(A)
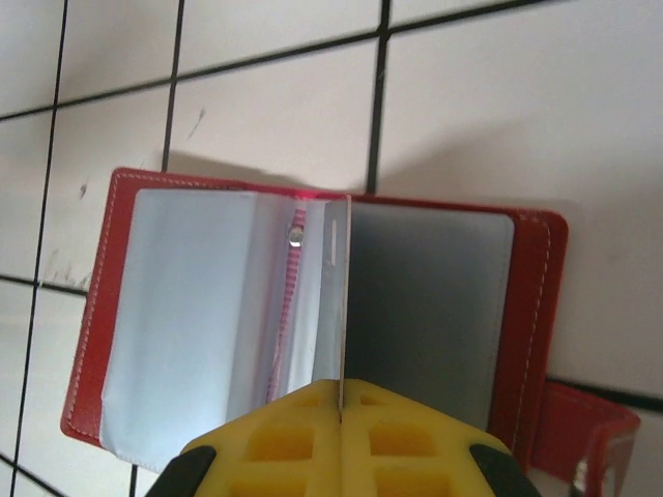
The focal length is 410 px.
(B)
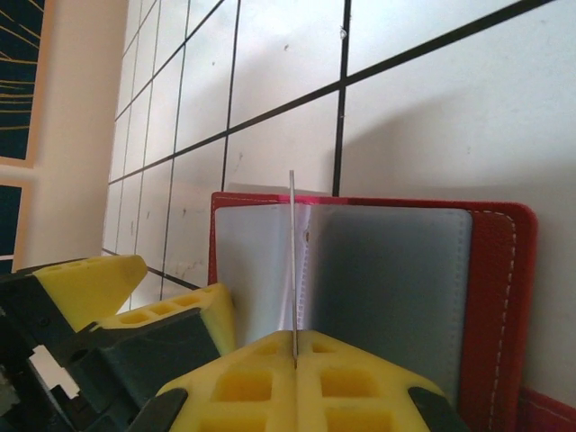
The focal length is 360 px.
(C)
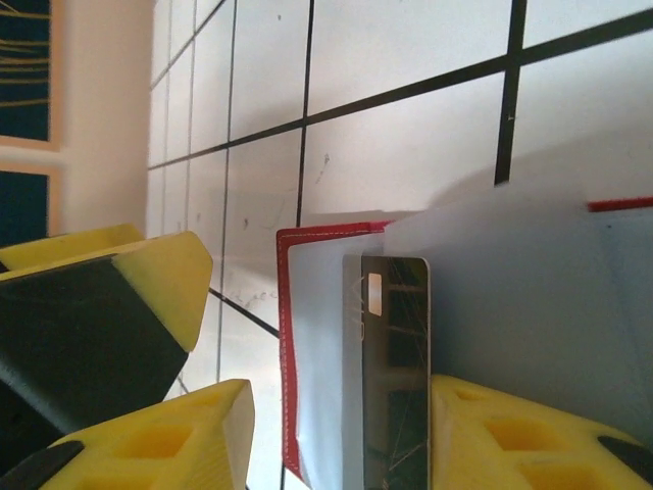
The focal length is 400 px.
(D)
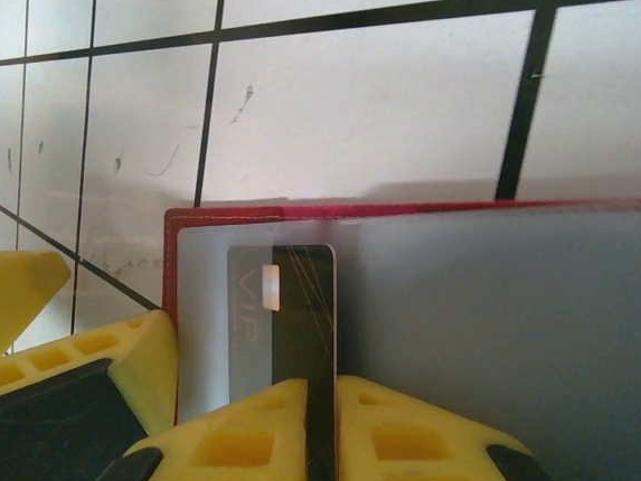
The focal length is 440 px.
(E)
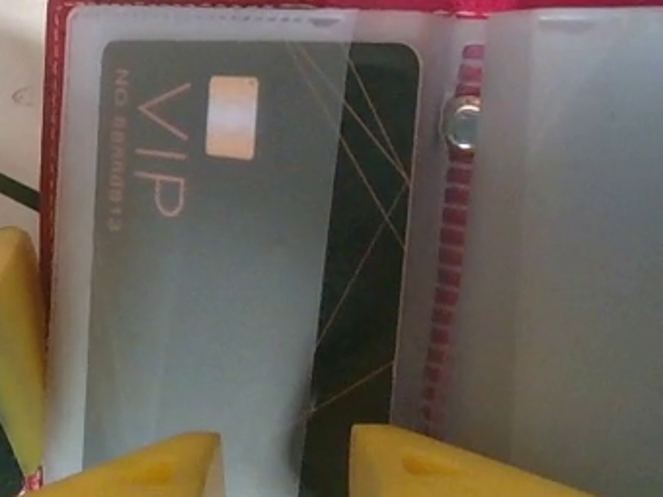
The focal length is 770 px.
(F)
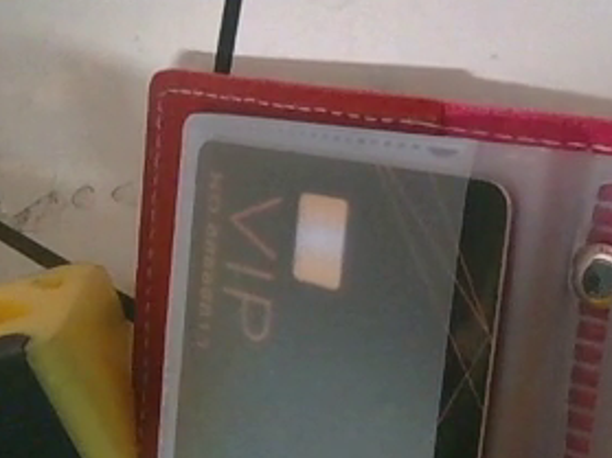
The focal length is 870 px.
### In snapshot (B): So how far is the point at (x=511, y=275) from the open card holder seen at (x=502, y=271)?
0.2 cm.

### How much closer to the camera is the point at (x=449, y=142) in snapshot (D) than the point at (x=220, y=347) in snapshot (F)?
3.1 cm.

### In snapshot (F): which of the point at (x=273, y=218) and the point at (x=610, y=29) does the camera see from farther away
The point at (x=273, y=218).

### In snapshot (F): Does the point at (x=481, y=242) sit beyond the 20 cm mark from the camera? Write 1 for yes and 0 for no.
0

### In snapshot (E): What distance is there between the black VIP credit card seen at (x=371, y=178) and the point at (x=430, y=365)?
2.4 cm.

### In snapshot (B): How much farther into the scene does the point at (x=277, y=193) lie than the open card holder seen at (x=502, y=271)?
8.5 cm.

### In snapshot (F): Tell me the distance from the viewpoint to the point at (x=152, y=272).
13.5 cm.

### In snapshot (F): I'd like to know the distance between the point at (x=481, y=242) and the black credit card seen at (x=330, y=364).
2.7 cm.

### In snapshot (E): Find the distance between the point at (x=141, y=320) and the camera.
11.8 cm.

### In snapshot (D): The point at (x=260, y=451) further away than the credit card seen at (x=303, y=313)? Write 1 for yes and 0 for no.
0

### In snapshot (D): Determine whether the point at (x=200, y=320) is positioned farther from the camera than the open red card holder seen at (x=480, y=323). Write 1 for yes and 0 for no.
1

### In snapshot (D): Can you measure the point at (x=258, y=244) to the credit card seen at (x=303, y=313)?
2.4 cm.

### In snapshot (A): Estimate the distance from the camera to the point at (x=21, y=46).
25.5 cm.

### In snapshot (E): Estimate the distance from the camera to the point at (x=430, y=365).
9.7 cm.

